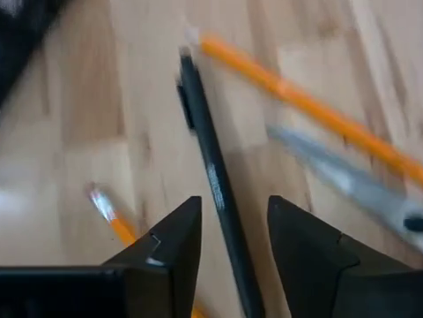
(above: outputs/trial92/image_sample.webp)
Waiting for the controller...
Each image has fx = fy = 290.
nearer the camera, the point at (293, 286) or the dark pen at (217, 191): the point at (293, 286)
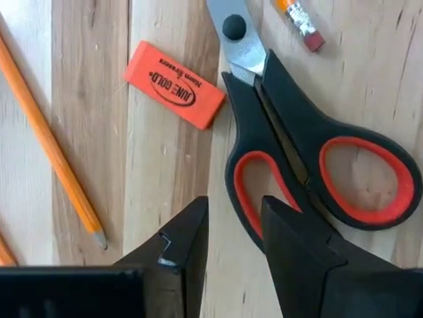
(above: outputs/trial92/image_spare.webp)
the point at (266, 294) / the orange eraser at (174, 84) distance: 4.4 inches
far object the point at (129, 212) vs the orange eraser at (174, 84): the point at (129, 212)
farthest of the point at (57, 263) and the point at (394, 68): the point at (57, 263)
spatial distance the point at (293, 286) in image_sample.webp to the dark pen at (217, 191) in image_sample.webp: 2.6 inches
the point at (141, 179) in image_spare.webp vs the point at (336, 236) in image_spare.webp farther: the point at (141, 179) in image_spare.webp
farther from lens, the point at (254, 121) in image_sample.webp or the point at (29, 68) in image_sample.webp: the point at (29, 68) in image_sample.webp
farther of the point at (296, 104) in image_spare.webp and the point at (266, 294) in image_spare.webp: the point at (266, 294) in image_spare.webp
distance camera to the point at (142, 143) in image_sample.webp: 6.1 inches
